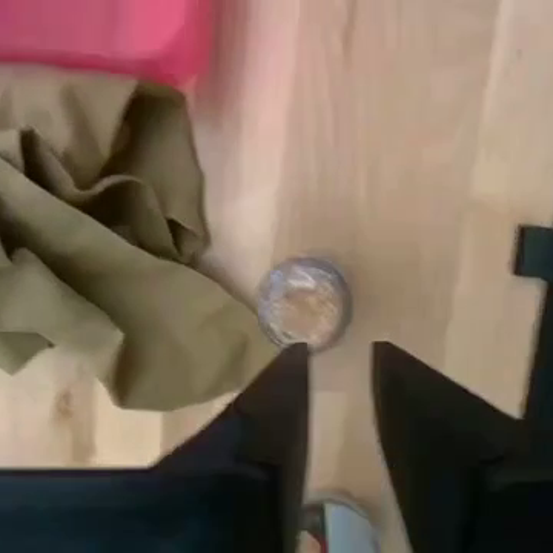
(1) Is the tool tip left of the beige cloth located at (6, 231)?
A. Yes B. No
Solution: B
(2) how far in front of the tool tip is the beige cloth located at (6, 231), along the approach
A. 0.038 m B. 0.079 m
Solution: B
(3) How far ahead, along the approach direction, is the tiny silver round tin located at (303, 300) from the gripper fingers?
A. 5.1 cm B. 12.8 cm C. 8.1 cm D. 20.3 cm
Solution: C
